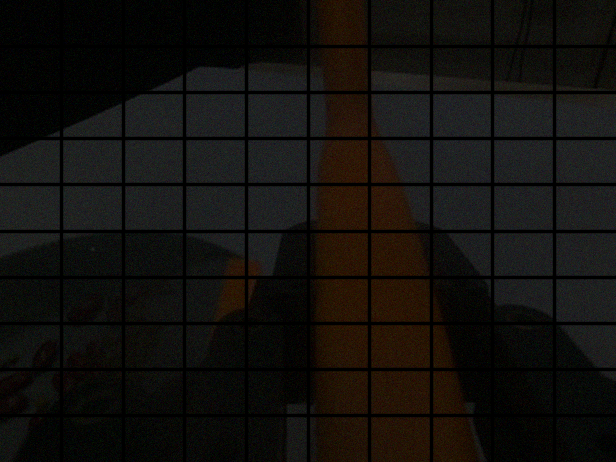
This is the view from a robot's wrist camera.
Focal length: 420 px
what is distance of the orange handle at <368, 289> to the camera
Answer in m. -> 0.081 m
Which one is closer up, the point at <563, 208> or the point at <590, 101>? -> The point at <563, 208>
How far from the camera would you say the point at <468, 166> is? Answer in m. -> 0.280 m
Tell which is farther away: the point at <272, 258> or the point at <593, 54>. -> The point at <593, 54>
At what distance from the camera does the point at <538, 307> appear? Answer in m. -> 0.180 m
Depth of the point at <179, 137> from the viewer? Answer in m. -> 0.379 m
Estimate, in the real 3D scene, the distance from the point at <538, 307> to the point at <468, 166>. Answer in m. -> 0.127 m
